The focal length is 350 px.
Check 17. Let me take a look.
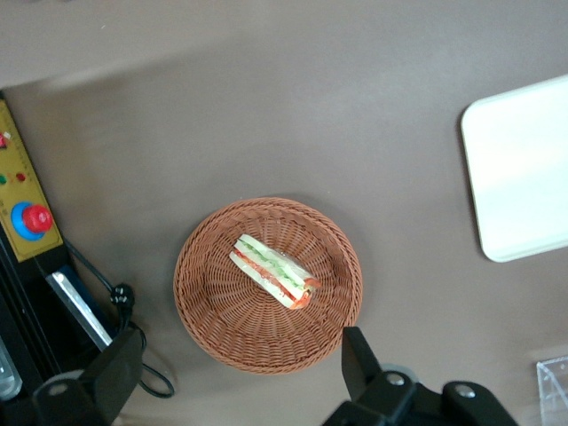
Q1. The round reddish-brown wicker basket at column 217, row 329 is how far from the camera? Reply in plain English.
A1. The z-distance from the camera to the round reddish-brown wicker basket at column 217, row 329 is 57 cm.

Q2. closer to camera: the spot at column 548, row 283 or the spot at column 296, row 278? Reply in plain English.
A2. In the comparison between the spot at column 548, row 283 and the spot at column 296, row 278, the closer to the camera is the spot at column 296, row 278.

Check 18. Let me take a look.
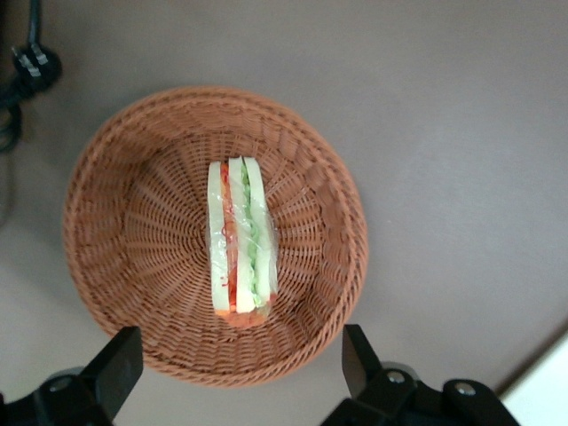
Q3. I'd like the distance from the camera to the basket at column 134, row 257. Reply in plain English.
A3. The camera's distance to the basket at column 134, row 257 comes out to 37 cm.

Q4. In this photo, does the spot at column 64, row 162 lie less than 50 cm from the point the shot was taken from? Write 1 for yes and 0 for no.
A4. 1

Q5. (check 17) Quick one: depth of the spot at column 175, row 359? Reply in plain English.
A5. Along the camera's viewing axis, the spot at column 175, row 359 is 61 cm out.

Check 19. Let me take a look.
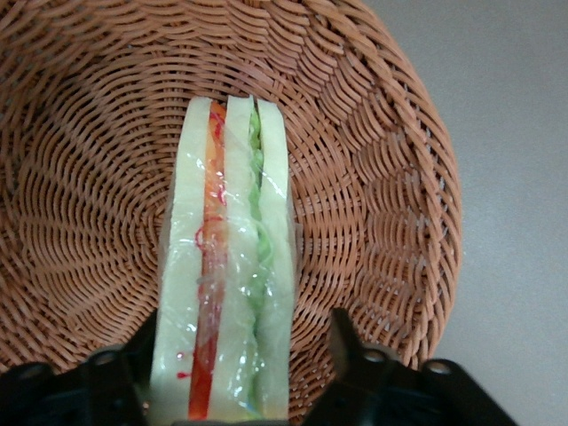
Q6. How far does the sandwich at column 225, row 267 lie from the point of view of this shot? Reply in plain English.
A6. Measured from the camera, the sandwich at column 225, row 267 is 12 cm away.

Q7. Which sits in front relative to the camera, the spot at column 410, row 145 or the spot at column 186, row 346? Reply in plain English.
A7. When the spot at column 410, row 145 and the spot at column 186, row 346 are compared by distance to the camera, the closer is the spot at column 186, row 346.

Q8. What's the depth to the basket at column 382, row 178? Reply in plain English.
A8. The basket at column 382, row 178 appears at a camera distance of 18 cm.

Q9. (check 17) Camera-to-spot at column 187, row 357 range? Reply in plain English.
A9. The z-distance from the camera to the spot at column 187, row 357 is 61 cm.

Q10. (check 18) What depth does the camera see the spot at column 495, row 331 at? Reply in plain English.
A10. The spot at column 495, row 331 sits 37 cm from the camera.

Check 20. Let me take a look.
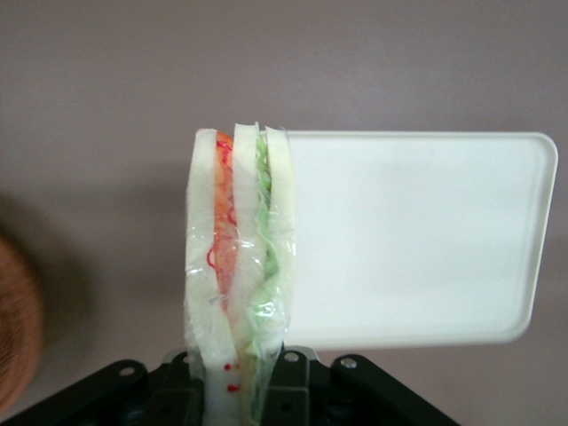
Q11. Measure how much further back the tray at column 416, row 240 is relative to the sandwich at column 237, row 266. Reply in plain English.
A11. The extra depth of the tray at column 416, row 240 over the sandwich at column 237, row 266 is 30 cm.

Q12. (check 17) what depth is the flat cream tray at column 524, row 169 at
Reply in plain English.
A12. The estimated depth of the flat cream tray at column 524, row 169 from the camera is 54 cm.

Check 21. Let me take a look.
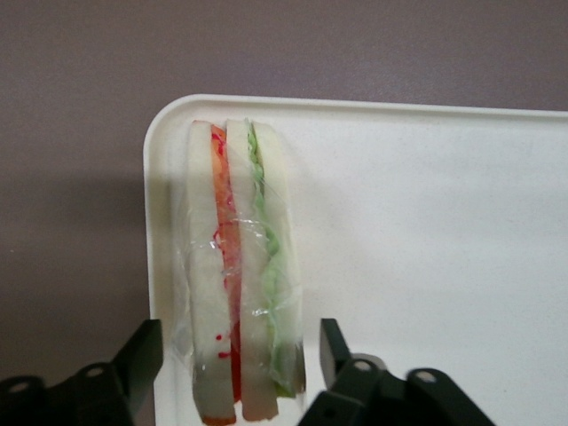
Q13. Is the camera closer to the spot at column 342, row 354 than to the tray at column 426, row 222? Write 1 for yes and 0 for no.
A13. 1

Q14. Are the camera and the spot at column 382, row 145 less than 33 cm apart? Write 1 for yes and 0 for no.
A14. 1

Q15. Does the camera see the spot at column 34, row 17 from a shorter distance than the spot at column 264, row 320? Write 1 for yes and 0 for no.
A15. 0

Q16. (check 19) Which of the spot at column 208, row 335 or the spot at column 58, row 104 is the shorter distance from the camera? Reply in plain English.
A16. Comparing how far the spot at column 208, row 335 and the spot at column 58, row 104 are from the camera, the nearer is the spot at column 208, row 335.

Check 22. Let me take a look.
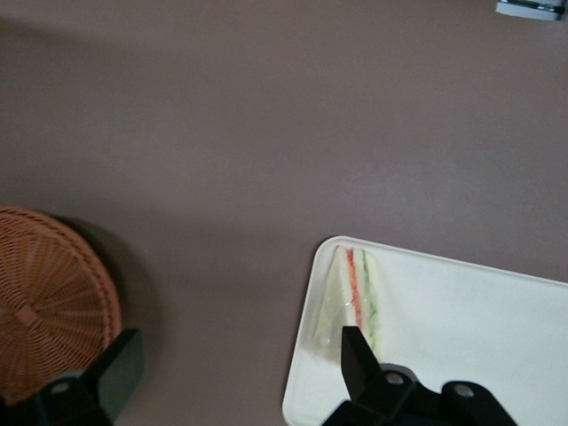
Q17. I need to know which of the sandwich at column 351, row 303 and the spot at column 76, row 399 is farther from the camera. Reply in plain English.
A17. Of the two, the sandwich at column 351, row 303 and the spot at column 76, row 399, the farther is the sandwich at column 351, row 303.

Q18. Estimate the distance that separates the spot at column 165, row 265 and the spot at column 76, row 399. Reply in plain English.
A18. The spot at column 165, row 265 and the spot at column 76, row 399 sit about 38 cm from each other.

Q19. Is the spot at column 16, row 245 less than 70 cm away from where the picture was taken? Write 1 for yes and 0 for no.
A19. 1

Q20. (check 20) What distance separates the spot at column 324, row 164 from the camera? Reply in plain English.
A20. From the lens, the spot at column 324, row 164 is about 39 cm away.

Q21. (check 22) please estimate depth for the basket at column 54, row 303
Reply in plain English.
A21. The range from the camera to the basket at column 54, row 303 is 46 cm.

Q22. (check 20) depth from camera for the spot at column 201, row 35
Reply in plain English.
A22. The spot at column 201, row 35 sits 36 cm from the camera.

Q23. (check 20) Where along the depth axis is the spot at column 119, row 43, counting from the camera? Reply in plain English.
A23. The range from the camera to the spot at column 119, row 43 is 35 cm.

